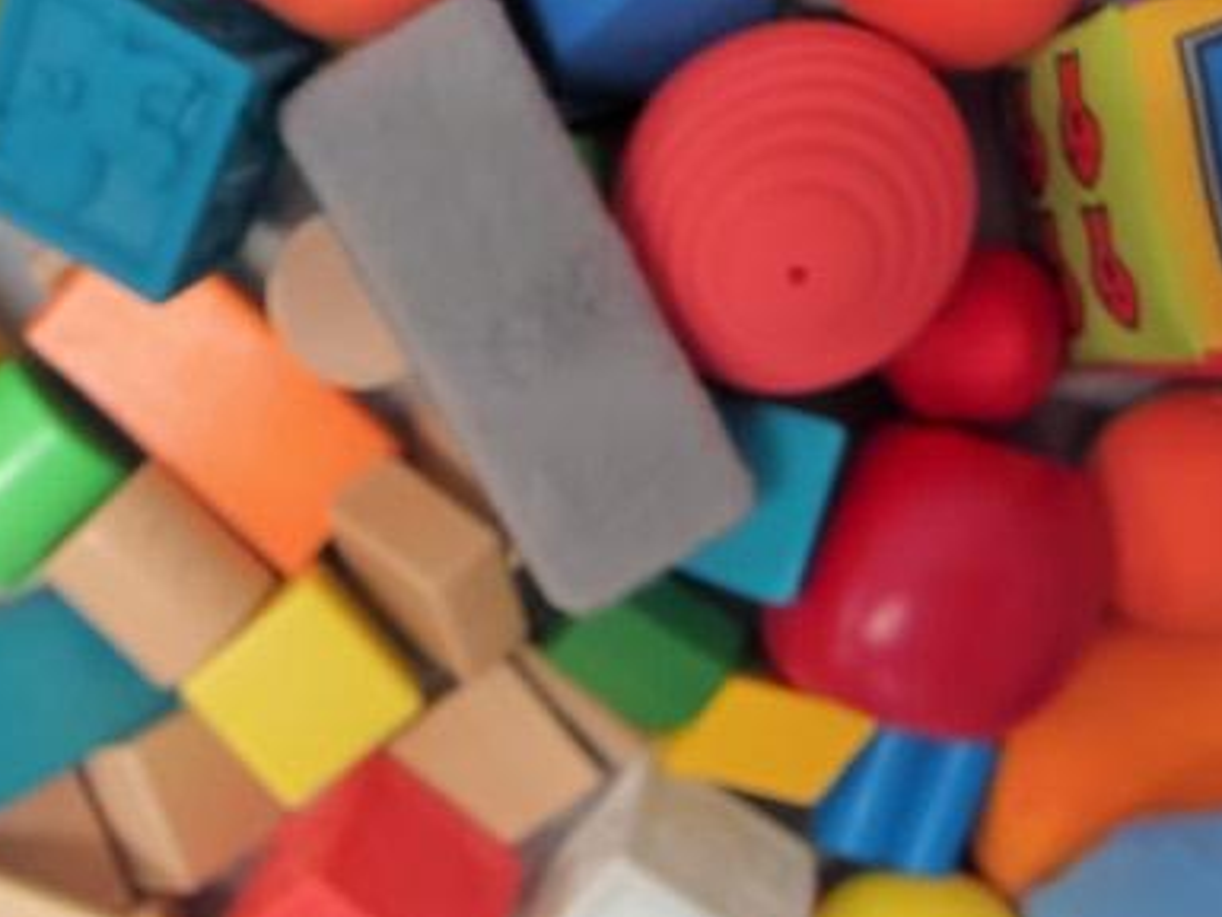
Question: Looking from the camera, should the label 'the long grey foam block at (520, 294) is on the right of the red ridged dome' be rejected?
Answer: Yes.

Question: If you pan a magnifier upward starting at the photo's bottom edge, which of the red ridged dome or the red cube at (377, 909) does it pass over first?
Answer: The red cube.

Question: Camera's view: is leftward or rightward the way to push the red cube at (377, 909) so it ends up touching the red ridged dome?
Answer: Rightward.

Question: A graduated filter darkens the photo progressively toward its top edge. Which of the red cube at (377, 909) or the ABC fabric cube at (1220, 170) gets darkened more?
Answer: The ABC fabric cube.

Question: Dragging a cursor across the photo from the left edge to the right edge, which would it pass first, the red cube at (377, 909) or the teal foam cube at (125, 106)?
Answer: The teal foam cube.

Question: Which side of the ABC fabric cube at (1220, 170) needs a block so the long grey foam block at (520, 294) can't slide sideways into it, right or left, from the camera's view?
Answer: Left.

